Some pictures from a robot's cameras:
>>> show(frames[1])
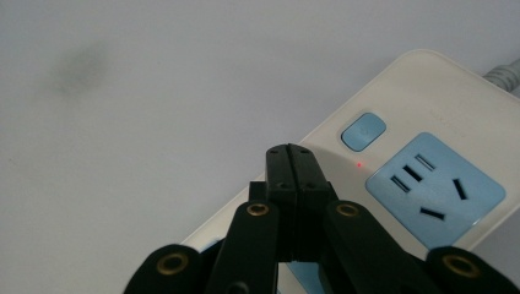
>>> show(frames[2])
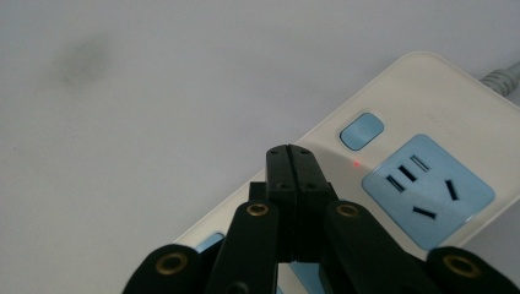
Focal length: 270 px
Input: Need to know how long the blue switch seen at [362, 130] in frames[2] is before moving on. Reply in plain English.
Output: The actual length of the blue switch seen at [362, 130] in frames[2] is close to 18 millimetres.
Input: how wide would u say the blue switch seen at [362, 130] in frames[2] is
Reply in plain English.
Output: A grasp on the blue switch seen at [362, 130] in frames[2] requires a jaw opening of about 11 millimetres.
